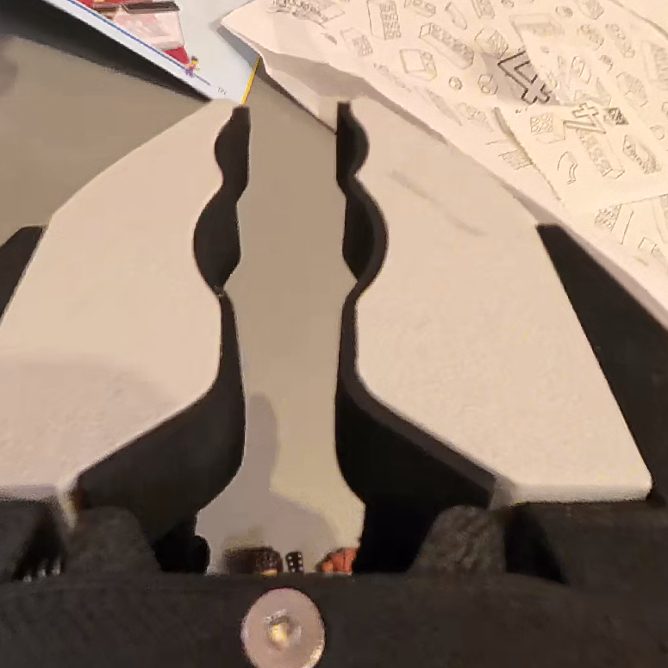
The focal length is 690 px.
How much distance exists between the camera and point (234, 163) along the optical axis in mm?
113

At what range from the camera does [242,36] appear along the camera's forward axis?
11.41 inches

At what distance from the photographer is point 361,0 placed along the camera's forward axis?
320 millimetres

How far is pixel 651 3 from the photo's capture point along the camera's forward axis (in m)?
0.375

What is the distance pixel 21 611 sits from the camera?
0.187ft

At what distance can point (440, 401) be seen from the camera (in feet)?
0.249

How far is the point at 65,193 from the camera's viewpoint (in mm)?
270
